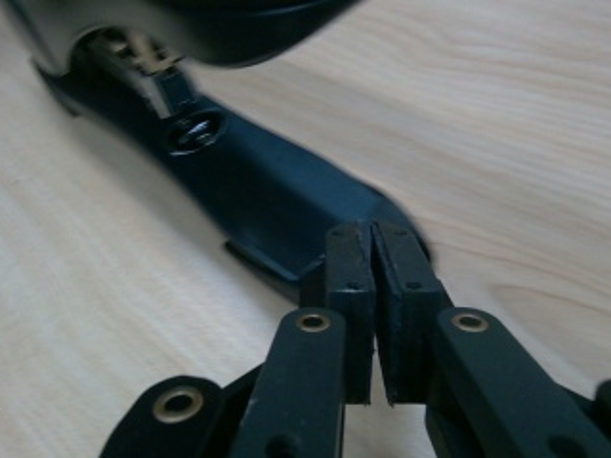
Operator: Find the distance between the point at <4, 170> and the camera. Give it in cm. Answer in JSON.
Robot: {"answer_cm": 20.5}
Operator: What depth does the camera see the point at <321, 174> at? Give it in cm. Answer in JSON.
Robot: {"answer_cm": 15.2}
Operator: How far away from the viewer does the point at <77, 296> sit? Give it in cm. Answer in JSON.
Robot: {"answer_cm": 15.5}
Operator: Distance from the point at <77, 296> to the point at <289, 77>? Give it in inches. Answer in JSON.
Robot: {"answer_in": 5.5}
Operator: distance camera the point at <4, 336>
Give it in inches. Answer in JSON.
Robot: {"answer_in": 5.9}
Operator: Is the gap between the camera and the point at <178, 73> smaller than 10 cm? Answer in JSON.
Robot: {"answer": false}
